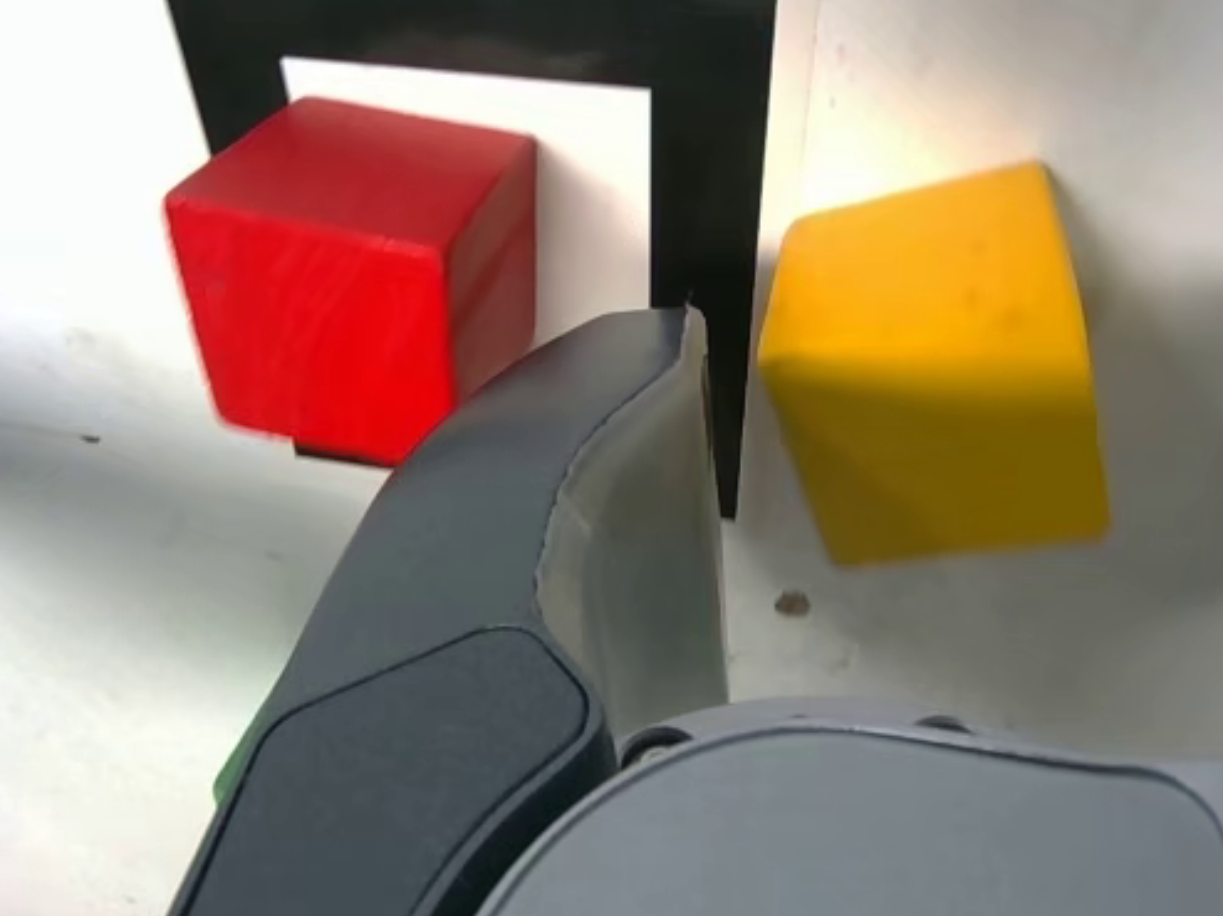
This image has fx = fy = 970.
Suppose the robot is aiming for the yellow cube near (924,357) but is positioned above the red cube near (357,243) by mistake. To fix this, should it move right or left? -> Right.
Would pulling the red cube near (357,243) toward the yellow cube near (924,357) mean dragging it to the left in the image? -> No.
